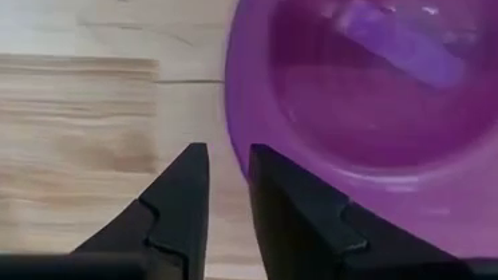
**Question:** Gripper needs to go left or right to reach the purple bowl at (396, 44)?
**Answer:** right

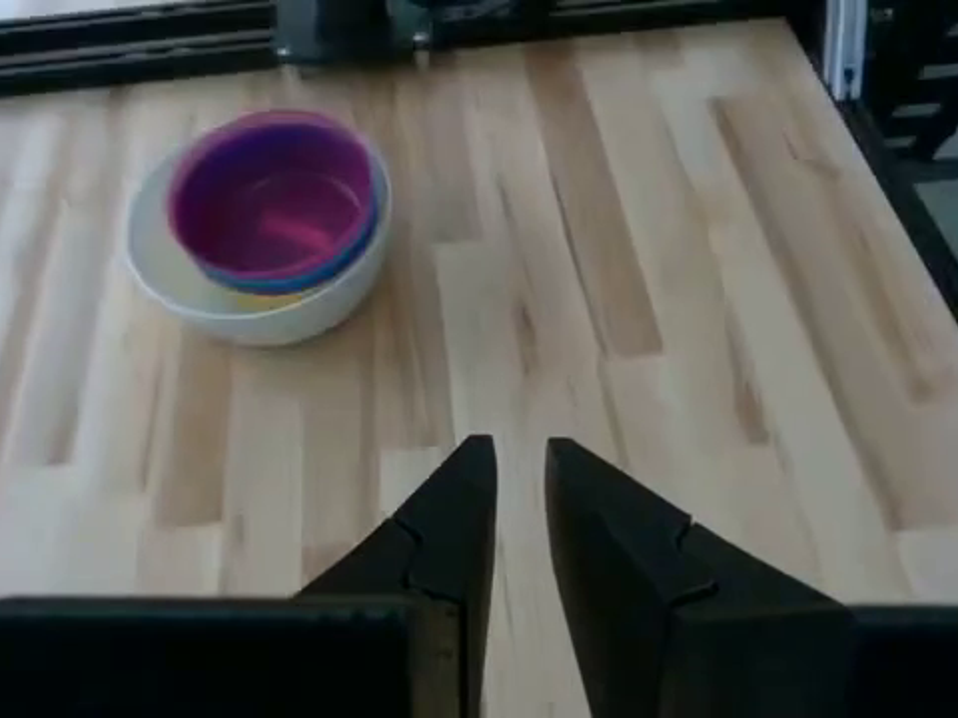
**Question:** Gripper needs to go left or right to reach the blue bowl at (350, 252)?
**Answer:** left

